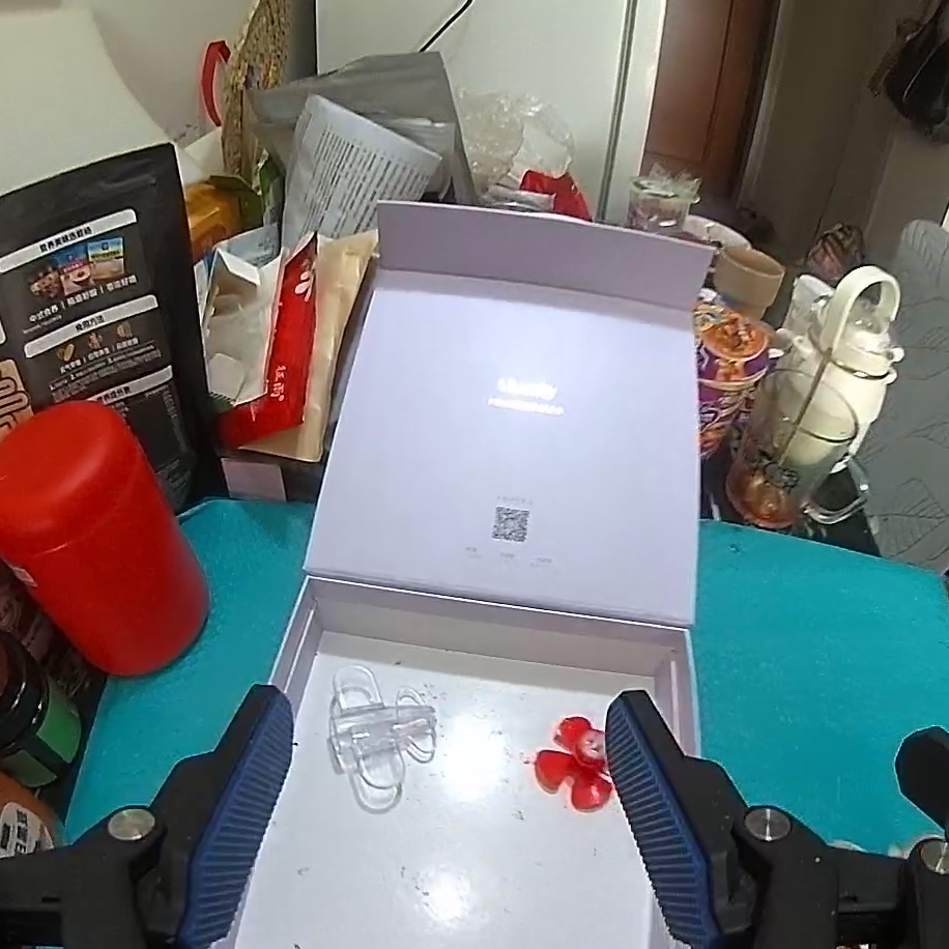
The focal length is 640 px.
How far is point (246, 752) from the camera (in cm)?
8.6
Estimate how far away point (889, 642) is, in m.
0.39
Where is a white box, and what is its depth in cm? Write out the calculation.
Pixel: (523, 366)
Edge pixels: (303, 584), (690, 656)
Apparent size = sqrt((690 - 303)**2 + (656 - 584)**2) = 394 px
Real size ~ 22.7 cm
Depth = focal length * real size / apparent size = 640 * 22.7 / 394 = 36.9 cm
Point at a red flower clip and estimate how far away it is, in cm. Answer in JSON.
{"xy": [580, 764], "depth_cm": 33.8}
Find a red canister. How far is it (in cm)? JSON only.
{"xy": [68, 501], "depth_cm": 27.1}
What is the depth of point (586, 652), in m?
0.37
